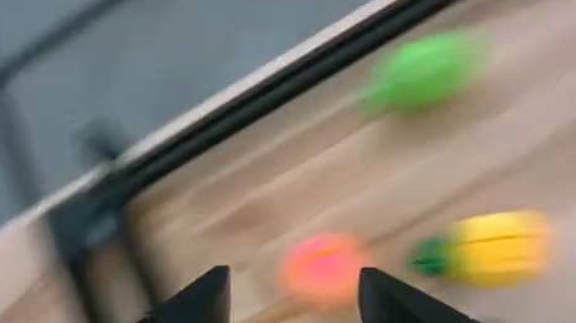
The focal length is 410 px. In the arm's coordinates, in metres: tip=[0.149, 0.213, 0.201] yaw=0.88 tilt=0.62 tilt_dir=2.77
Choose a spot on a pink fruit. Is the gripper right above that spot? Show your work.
Pink fruit: at (322, 268)
Where the gripper would land: (333, 298)
Offset right in the image: about -0.007 m
Offset up in the image: about 0.021 m
Image right, in the arm's axes = (cos(yaw), sin(yaw)) = (cos(0.88), sin(0.88)) = (0.637, 0.771)
Image up, in the arm's axes = (-sin(yaw), cos(yaw)) = (-0.771, 0.637)
Move = offset right * image right + offset up * image up = -0.007 * (0.637, 0.771) + 0.021 * (-0.771, 0.637) = (-0.021, 0.008) m
Target = tip + move = (0.149, 0.213) + (-0.021, 0.008) = (0.128, 0.221) m
Length of the move = sqrt((-0.021)^2 + 0.008^2) = 0.022 m
Lined up (within 0.02 m)? 0.022 >= 0.02, so no
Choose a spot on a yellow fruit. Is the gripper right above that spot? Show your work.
Yellow fruit: at (496, 246)
Where the gripper would land: (333, 298)
Offset right in the image: about 0.102 m
Offset up in the image: about 0.029 m
Image right, in the arm's axes = (cos(yaw), sin(yaw)) = (cos(0.88), sin(0.88)) = (0.637, 0.771)
Image up, in the arm's axes = (-sin(yaw), cos(yaw)) = (-0.771, 0.637)
Move = offset right * image right + offset up * image up = 0.102 * (0.637, 0.771) + 0.029 * (-0.771, 0.637) = (0.043, 0.097) m
Target = tip + move = (0.149, 0.213) + (0.043, 0.097) = (0.192, 0.310) m
Length of the move = sqrt(0.043^2 + 0.097^2) = 0.106 m
Lined up (within 0.02 m)? 0.106 >= 0.02, so no
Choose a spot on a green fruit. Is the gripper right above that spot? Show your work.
Green fruit: at (425, 70)
Where the gripper would land: (333, 298)
Offset right in the image: about 0.070 m
Offset up in the image: about 0.149 m
Image right, in the arm's axes = (cos(yaw), sin(yaw)) = (cos(0.88), sin(0.88)) = (0.637, 0.771)
Image up, in the arm's axes = (-sin(yaw), cos(yaw)) = (-0.771, 0.637)
Move = offset right * image right + offset up * image up = 0.070 * (0.637, 0.771) + 0.149 * (-0.771, 0.637) = (-0.070, 0.149) m
Target = tip + move = (0.149, 0.213) + (-0.070, 0.149) = (0.079, 0.362) m
Length of the move = sqrt((-0.070)^2 + 0.149^2) = 0.165 m
Lined up (within 0.02 m)? 0.165 >= 0.02, so no
